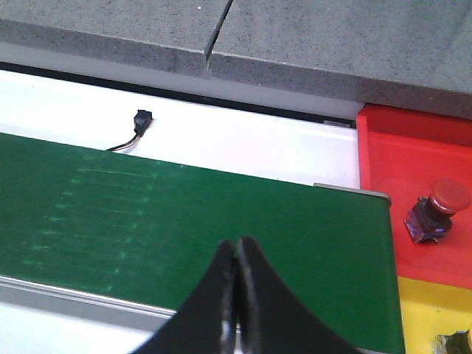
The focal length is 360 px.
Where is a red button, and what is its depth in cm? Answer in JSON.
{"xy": [450, 197], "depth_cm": 36.4}
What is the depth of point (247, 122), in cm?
53.0
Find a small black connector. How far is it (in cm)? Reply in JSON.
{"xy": [143, 119], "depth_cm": 50.4}
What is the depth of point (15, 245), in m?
0.32
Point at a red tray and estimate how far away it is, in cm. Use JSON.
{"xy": [410, 149], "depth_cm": 51.0}
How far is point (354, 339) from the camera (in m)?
0.28
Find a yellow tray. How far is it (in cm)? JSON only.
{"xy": [435, 309], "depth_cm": 36.6}
